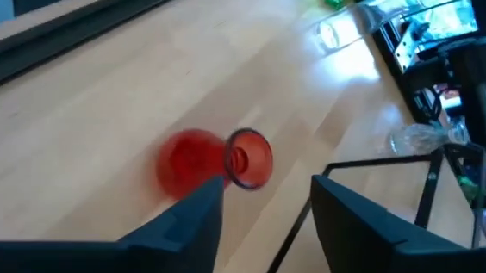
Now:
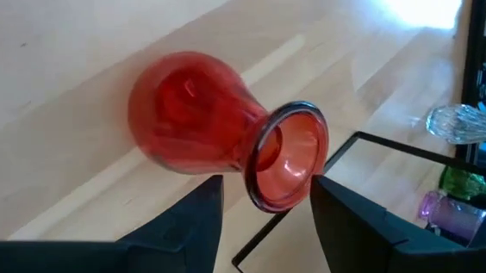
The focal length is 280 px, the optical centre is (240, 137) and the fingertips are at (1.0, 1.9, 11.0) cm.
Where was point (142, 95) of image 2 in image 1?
[163, 163]
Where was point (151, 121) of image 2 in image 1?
[172, 176]
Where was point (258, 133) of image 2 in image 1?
[225, 153]
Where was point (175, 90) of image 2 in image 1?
[182, 152]
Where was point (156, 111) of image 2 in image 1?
[173, 169]
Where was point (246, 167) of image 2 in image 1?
[227, 173]
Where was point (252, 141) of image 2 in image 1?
[223, 159]
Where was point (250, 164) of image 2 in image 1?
[227, 170]
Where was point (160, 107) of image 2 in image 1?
[174, 166]
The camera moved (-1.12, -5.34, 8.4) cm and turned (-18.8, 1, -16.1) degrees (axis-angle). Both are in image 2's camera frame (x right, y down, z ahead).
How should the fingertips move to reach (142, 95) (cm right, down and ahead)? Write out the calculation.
Same point in image 1: (163, 163)
Lens distortion: small
Without the rotation = (163, 163) rotated by (18.8, -1, 16.1) degrees = (164, 46)
Parallax in y = 46 − 95 = -49 px
Pixels from centre = 46 − 137 = -91 px
Depth = (focal length × move down − pixels from centre × move ahead) / parallax = (280 × (-5.34) − (-91) × 8.4) / (-49) = (-1495.2 − (-764.4)) / (-49) = -730.8 / (-49) = 14.9 cm
Right of the camera = (x − centre x) × depth / focal length = (142 − 240) × 14.9 / 280 = -5.2 cm
Down from the camera = (y − centre y) × depth / focal length = (95 − 137) × 14.9 / 280 = -2.2 cm
From the fingertips = (right, down, depth) − fingertips = (-5.2, -2.2, 14.9) − (1.0, 1.9, 11.0) = (-6.2, -4.1, 3.9) cm
Between the fingers? no
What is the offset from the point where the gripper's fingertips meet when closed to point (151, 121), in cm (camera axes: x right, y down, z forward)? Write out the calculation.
Same point in image 1: (172, 176)
Lens distortion: small
Without the rotation = (172, 176) rotated by (18.8, -1, 16.1) degrees = (170, 63)
Parallax in y = 63 − 121 = -58 px
Pixels from centre = 63 − 137 = -74 px
Depth = (focal length × move down − pixels from centre × move ahead) / parallax = (280 × (-5.34) − (-74) × 8.4) / (-58) = (-1495.2 − (-621.6)) / (-58) = -873.6 / (-58) = 15.1 cm
Right of the camera = (x − centre x) × depth / focal length = (151 − 240) × 15.1 / 280 = -4.8 cm
Down from the camera = (y − centre y) × depth / focal length = (121 − 137) × 15.1 / 280 = -0.9 cm
From the fingertips = (right, down, depth) − fingertips = (-4.8, -0.9, 15.1) − (1.0, 1.9, 11.0) = (-5.8, -2.8, 4.1) cm
Between the fingers? no
